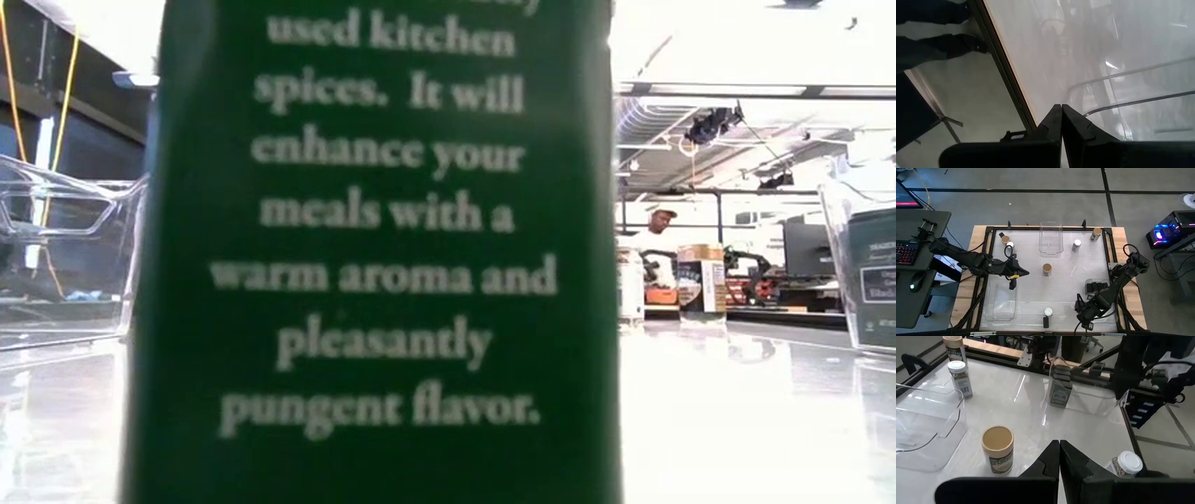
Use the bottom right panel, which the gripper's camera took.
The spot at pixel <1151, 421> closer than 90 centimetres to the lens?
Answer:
No.
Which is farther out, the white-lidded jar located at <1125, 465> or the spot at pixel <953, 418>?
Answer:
spot at pixel <953, 418>
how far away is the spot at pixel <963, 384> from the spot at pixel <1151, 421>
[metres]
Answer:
2.249
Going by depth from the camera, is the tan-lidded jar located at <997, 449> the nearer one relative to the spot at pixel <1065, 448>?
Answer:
No.
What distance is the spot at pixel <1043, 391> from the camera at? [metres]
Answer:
0.581
